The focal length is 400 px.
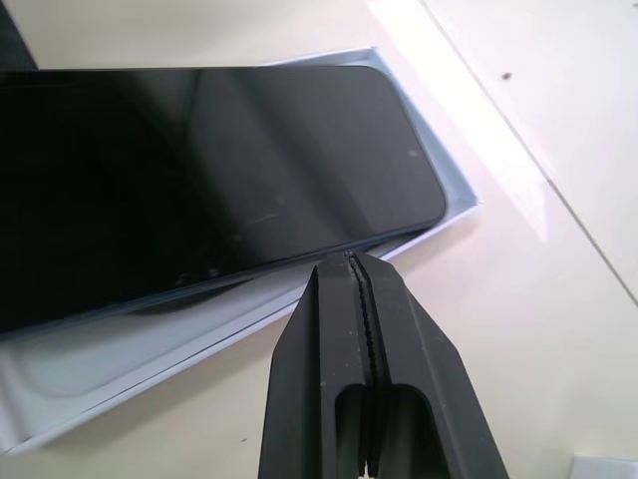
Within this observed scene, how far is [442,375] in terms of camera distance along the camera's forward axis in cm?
6.1

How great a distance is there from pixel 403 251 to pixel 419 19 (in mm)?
155

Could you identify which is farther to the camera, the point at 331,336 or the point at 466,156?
the point at 466,156

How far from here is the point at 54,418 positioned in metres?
0.098

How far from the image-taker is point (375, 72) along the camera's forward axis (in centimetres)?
18.8

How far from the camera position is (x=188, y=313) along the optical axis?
11.6 cm

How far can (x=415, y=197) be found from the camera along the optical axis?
15.9 centimetres

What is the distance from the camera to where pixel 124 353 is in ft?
0.354

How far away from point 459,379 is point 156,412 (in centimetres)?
8.4

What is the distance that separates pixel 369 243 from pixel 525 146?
12.5 centimetres

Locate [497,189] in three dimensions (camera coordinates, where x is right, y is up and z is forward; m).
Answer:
(0.088, 0.024, 0.188)

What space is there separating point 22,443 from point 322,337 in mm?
86

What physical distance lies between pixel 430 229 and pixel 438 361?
10.4cm

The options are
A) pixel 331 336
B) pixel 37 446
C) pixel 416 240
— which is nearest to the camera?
pixel 331 336

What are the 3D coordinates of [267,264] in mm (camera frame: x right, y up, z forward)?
(-14, -8, 119)

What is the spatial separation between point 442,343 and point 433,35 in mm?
210

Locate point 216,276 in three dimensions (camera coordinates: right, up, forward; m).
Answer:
(-0.028, -0.011, 0.112)

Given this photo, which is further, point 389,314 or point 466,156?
point 466,156

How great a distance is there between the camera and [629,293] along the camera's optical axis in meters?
0.190

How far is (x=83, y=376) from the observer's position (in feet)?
0.339

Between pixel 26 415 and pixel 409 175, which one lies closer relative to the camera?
pixel 26 415

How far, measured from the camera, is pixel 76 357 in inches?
4.10

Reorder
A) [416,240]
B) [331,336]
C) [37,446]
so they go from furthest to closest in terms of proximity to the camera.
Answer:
[416,240], [37,446], [331,336]
